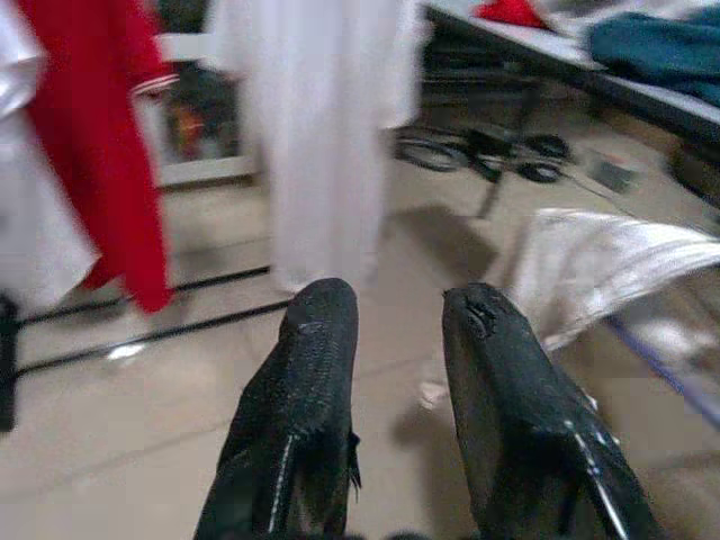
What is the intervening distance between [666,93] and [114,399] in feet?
3.310

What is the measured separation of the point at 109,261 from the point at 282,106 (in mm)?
429

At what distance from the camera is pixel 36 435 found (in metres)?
0.819

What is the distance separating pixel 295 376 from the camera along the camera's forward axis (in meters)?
0.065

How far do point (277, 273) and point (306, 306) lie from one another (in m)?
1.068

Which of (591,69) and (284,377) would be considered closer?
(284,377)

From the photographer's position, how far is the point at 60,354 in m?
0.932

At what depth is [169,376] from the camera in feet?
3.016

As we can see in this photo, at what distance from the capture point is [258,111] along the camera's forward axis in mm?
895

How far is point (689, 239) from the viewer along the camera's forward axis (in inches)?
11.94

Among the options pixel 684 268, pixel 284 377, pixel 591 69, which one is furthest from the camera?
pixel 591 69

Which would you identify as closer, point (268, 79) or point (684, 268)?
point (684, 268)

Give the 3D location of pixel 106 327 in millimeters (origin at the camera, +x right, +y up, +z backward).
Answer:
(-567, -123, -993)

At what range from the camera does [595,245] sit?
0.340 meters

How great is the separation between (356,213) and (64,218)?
1.818 ft

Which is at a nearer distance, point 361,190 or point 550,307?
point 550,307

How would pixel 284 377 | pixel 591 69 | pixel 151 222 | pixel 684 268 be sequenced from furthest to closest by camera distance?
1. pixel 151 222
2. pixel 591 69
3. pixel 684 268
4. pixel 284 377

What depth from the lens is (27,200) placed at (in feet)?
2.225

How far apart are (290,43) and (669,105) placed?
0.603 m

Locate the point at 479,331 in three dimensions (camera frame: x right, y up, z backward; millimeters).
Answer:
(19, -10, -75)

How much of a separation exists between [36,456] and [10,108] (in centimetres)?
59.6

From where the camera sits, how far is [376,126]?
2.890 ft

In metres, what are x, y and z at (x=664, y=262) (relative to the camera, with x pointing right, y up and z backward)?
(0.194, 0.006, -0.293)
